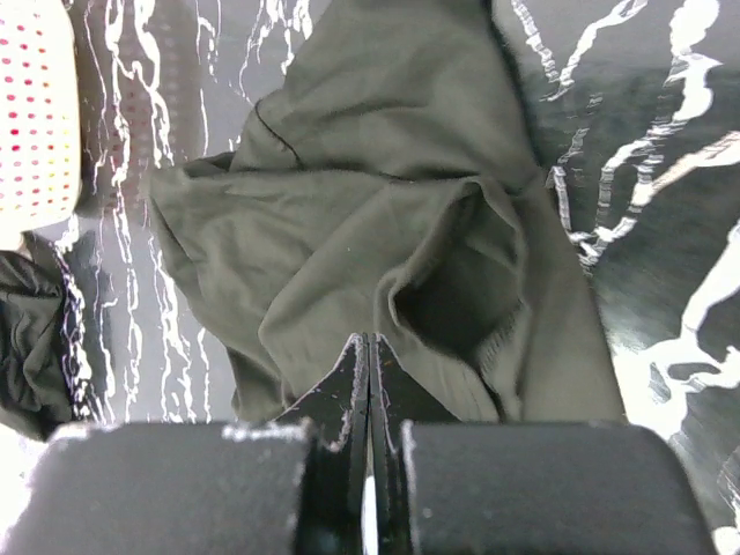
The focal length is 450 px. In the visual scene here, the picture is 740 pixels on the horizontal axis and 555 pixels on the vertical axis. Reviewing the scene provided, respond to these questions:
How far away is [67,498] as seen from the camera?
0.031 metres

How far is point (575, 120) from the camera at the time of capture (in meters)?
0.170

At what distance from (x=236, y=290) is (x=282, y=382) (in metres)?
0.061

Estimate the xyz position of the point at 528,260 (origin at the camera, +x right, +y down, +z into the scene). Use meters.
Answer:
(0.060, -0.008, 0.176)

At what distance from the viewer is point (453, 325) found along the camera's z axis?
192mm

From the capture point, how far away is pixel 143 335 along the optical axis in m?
0.387

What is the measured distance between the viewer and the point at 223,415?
0.347 m

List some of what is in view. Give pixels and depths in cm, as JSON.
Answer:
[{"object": "basket", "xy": [35, 115], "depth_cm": 33.1}]

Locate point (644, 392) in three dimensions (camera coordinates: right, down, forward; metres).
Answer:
(0.107, 0.044, 0.178)

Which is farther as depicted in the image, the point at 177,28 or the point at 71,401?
the point at 71,401

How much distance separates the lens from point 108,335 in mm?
425

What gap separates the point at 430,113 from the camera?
18.4 cm

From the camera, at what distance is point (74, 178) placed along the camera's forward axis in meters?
0.374

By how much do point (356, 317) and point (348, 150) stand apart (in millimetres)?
78

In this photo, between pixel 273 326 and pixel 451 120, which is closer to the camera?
pixel 451 120

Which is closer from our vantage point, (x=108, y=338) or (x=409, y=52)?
(x=409, y=52)

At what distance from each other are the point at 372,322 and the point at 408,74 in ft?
0.358

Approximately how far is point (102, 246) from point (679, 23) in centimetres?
42.4
